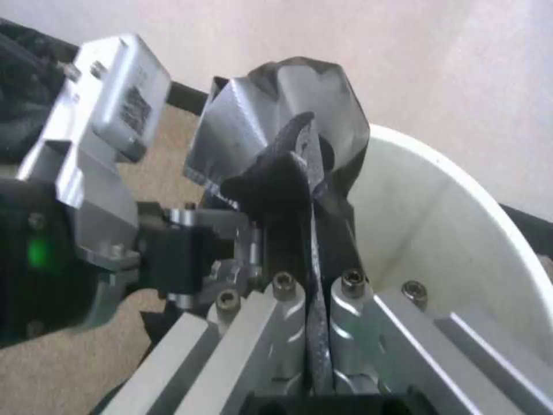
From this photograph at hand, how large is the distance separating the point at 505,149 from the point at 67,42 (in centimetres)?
96.0

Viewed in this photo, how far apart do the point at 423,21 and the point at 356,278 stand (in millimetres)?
372

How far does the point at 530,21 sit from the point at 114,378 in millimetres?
657

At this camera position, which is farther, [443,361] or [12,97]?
[12,97]

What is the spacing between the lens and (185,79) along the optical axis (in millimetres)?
617

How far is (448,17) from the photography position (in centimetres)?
34.8

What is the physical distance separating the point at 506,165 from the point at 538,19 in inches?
7.24

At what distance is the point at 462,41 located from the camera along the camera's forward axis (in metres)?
0.358

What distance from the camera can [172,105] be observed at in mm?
675

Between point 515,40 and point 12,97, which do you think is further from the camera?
point 12,97

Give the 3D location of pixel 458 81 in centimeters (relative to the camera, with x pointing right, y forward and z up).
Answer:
(25.3, 39.1, 13.3)

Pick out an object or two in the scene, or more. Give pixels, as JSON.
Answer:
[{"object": "trash bag", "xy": [288, 132]}]

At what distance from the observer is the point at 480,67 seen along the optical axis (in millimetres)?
368

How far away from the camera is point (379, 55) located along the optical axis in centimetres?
41.5

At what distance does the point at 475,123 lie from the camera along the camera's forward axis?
42.1 centimetres

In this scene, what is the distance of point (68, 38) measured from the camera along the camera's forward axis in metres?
0.686

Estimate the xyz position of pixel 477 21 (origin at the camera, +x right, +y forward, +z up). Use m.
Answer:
(0.242, 0.337, 0.170)

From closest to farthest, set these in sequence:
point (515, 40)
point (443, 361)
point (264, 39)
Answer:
1. point (443, 361)
2. point (515, 40)
3. point (264, 39)
